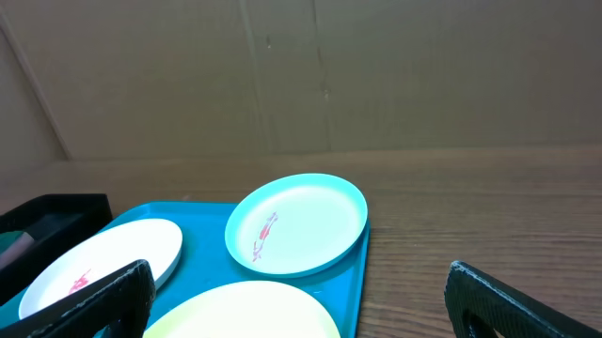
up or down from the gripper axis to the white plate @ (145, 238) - Down.
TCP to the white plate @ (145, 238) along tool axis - 285 mm.
